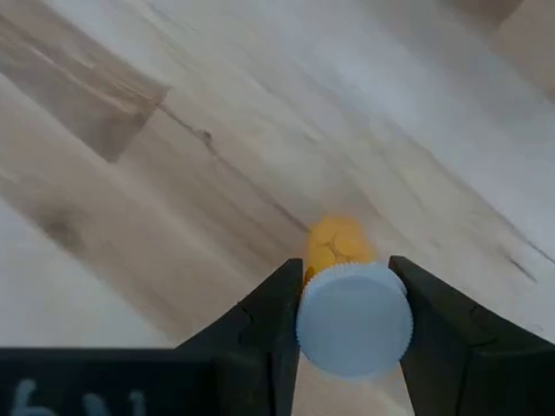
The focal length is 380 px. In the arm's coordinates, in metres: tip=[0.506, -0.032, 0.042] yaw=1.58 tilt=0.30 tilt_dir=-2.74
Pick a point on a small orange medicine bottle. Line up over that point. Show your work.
Small orange medicine bottle: pixel (335, 245)
Going straight down, the gripper lands at: (343, 273)
Error right in the image ≈ -0.003 m
Error up in the image ≈ 0.007 m
Image right, in the arm's axes = (cos(yaw), sin(yaw)) = (cos(1.58), sin(1.58)) = (-0.009, 1.000)
Image up, in the arm's axes = (-sin(yaw), cos(yaw)) = (-1.000, -0.009)
Move = error right × image right + error up × image up = -0.003 × (-0.009, 1.000) + 0.007 × (-1.000, -0.009) = (-0.007, -0.003) m
New position = tip + move = (0.506, -0.032) + (-0.007, -0.003) = (0.499, -0.035) m
Distance to move = √((-0.007)² + (-0.003)²) = 0.008 m
Lined up before moving (within 0.02 m)? 0.008 < 0.02, so yes
